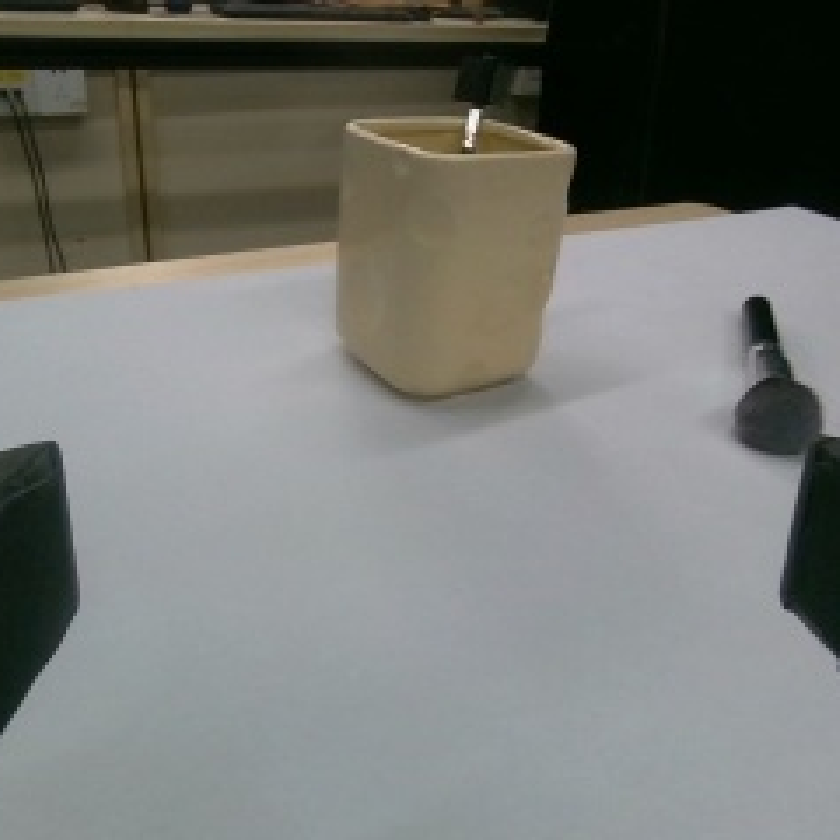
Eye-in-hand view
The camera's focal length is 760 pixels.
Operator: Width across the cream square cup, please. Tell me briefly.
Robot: roughly 9.8 cm
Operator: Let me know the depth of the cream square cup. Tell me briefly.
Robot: About 29.5 cm.
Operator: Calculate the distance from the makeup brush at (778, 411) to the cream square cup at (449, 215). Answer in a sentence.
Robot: My estimate is 16.2 cm.
